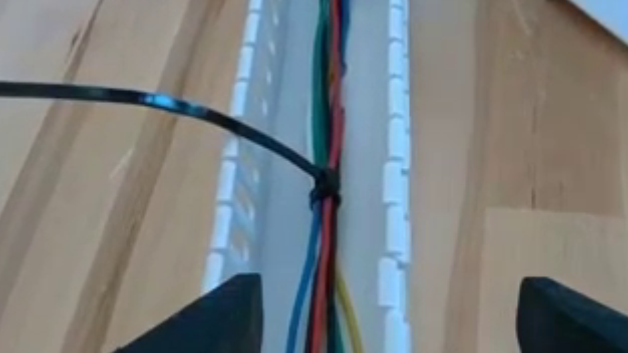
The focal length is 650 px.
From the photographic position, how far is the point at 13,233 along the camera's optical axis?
0.246m

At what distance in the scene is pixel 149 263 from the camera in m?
0.231

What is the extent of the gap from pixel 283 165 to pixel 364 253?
48mm

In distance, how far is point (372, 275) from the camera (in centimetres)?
21.5

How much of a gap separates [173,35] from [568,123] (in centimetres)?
16.8

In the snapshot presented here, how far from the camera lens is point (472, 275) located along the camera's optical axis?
0.209 metres

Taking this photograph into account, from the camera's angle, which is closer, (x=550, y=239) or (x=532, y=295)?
(x=532, y=295)

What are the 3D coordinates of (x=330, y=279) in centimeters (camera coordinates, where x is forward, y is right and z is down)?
(21.4, 0.5, 3.4)

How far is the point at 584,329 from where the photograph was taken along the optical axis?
0.266 ft

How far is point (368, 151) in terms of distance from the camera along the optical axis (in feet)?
0.788

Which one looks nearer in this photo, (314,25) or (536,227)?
(536,227)

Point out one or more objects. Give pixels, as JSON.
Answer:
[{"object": "white slotted plastic channel", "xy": [394, 209]}, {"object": "coloured cables", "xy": [326, 289]}]

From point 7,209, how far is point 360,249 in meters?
0.138

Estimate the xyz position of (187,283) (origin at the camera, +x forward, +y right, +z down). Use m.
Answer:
(0.224, -0.043, 0.037)

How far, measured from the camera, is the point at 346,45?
26.6 cm

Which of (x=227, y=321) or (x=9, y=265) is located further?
(x=9, y=265)

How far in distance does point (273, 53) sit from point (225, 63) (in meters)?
0.025

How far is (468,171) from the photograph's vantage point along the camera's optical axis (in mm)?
229
